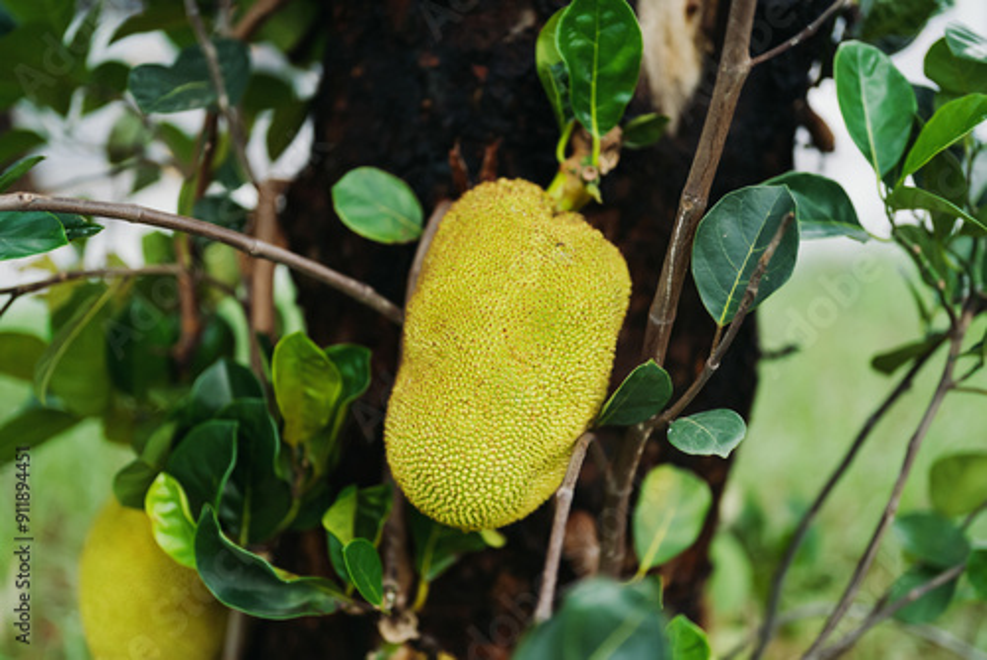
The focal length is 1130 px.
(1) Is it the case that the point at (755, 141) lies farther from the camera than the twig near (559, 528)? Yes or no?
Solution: Yes.
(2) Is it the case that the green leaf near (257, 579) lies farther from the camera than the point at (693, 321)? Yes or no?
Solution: No.
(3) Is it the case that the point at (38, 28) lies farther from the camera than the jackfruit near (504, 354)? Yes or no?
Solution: Yes.
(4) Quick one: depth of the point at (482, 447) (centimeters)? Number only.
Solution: 88.2
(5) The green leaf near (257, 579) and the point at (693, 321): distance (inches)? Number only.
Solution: 20.3
